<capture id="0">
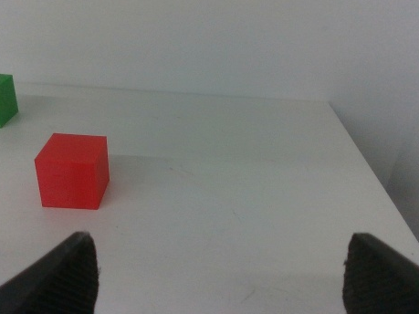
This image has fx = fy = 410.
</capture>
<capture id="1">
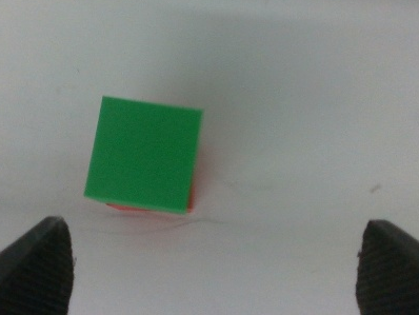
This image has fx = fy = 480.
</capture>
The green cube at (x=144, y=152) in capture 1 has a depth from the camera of 240 millimetres.
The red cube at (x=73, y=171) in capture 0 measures 70 millimetres across.
